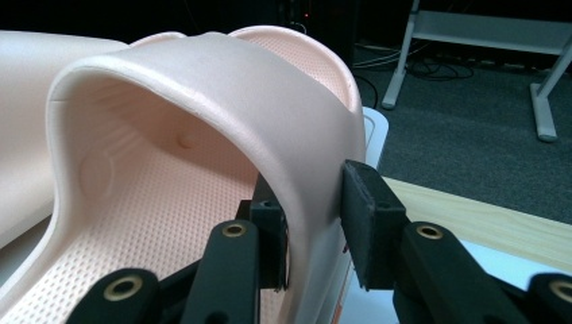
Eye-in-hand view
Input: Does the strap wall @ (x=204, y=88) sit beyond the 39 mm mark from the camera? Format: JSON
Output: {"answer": true}
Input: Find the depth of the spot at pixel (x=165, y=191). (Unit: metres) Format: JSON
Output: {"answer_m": 0.171}
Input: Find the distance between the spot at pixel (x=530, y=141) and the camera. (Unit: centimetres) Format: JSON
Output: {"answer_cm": 138.0}
